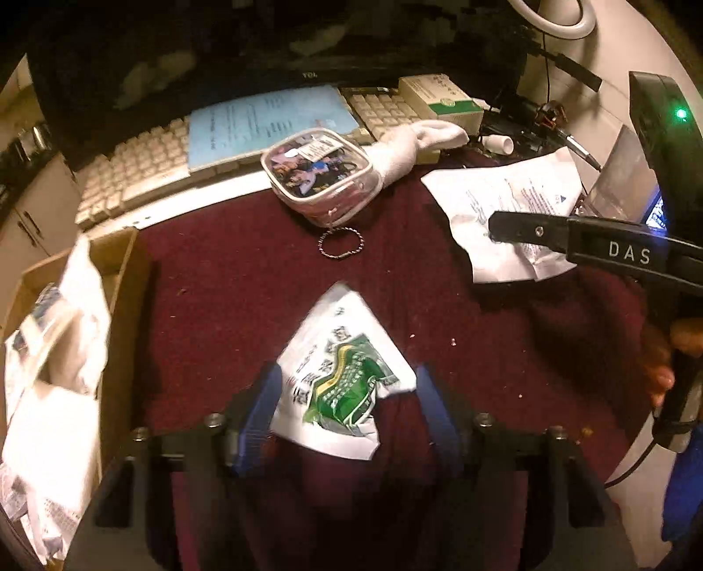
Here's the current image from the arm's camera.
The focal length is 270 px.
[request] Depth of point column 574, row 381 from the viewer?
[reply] Looks like 0.127 m.
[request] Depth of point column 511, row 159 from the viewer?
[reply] Looks like 0.268 m.
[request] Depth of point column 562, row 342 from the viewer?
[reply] Looks like 0.144 m.
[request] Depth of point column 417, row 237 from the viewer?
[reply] Looks like 0.189 m.
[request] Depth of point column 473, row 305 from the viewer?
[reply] Looks like 0.159 m.
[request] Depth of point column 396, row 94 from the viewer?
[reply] Looks like 0.284 m.
